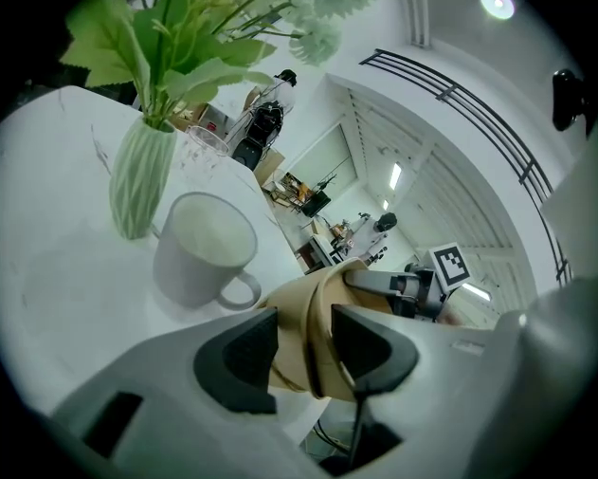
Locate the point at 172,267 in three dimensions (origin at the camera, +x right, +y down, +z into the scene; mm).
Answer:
(-99, 22, 90)

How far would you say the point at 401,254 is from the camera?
4717mm

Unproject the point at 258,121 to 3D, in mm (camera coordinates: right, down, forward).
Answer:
(-409, -1161, 1148)

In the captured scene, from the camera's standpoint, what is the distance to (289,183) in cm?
348.2

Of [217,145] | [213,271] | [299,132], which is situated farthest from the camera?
[299,132]

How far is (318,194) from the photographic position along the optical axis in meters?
4.729

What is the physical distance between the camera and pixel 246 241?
0.399 ft

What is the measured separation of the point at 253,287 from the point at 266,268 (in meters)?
0.144

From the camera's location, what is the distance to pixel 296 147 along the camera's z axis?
2.822m

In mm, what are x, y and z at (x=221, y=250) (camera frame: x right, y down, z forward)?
(-55, 8, 94)

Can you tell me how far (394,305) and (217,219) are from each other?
0.236 meters

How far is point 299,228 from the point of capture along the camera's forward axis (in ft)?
12.047

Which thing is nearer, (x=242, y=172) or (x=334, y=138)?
(x=242, y=172)

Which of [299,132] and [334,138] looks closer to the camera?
[299,132]

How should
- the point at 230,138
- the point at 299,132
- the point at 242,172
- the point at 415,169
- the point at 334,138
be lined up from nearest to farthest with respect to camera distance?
the point at 242,172 < the point at 230,138 < the point at 415,169 < the point at 299,132 < the point at 334,138

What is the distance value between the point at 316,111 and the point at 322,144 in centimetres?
103.4

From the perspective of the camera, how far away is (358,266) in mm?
197

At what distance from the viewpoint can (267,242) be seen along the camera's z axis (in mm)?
319

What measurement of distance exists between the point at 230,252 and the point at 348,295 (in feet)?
0.569

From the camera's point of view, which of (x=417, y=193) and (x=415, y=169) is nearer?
(x=415, y=169)

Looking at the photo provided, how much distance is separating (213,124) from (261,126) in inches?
29.77

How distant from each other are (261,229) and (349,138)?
13.967ft

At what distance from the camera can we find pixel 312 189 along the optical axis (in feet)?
15.549
